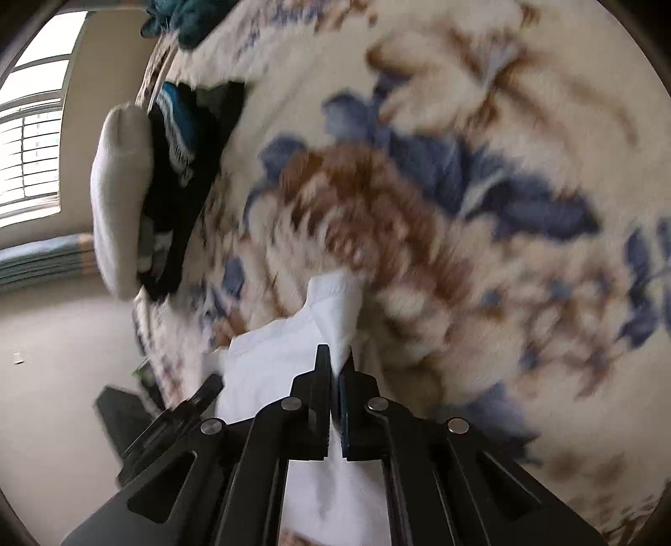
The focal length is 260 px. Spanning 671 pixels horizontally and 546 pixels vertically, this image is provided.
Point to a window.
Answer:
(29, 139)

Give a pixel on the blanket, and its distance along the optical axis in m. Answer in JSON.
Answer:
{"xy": [482, 210], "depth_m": 0.107}

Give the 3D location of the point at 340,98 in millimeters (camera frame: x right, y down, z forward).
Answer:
(5, -131, 144)

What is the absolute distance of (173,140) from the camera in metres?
0.224

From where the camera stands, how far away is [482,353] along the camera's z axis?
0.372 ft

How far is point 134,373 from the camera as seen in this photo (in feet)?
4.067

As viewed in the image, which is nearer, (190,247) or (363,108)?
(363,108)

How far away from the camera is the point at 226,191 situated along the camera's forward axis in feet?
0.773

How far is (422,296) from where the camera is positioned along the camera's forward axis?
13.3 centimetres

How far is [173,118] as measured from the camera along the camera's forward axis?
22.1 centimetres

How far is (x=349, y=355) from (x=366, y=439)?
0.048 metres

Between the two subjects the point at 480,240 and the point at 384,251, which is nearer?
the point at 480,240

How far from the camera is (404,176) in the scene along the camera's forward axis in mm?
130

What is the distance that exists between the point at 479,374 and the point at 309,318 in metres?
0.114

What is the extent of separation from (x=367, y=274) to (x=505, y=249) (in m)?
0.082

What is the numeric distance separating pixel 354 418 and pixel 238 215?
0.210m

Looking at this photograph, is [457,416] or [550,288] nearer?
[550,288]

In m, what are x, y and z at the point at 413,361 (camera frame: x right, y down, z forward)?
(0.047, 0.044, 0.140)

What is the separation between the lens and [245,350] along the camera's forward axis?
22.6cm
